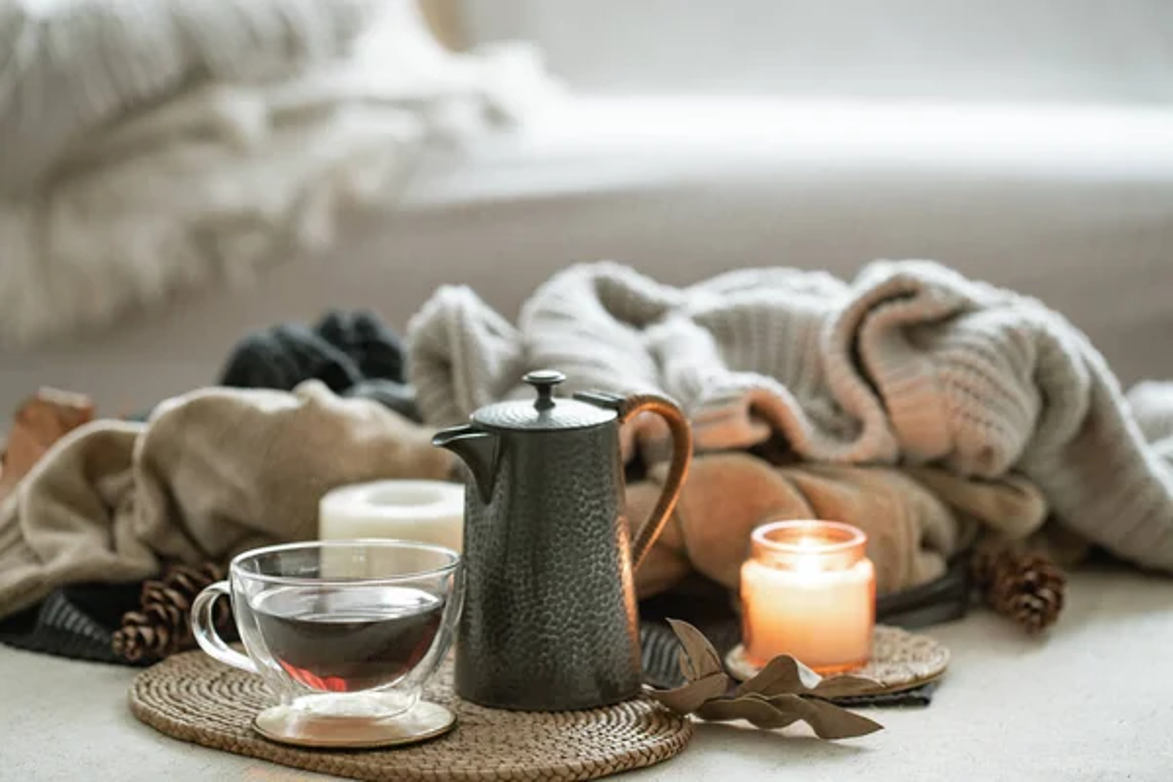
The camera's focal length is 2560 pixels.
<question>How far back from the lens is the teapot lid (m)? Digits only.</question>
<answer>1.31</answer>
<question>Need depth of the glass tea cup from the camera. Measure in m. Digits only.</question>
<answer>1.24</answer>
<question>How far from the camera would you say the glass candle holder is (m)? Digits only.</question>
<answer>1.38</answer>
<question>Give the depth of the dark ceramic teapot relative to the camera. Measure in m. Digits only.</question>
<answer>1.29</answer>
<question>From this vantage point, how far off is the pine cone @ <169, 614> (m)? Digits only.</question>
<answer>1.42</answer>
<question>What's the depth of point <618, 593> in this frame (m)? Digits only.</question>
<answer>1.32</answer>
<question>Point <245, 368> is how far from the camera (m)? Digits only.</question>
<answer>1.65</answer>
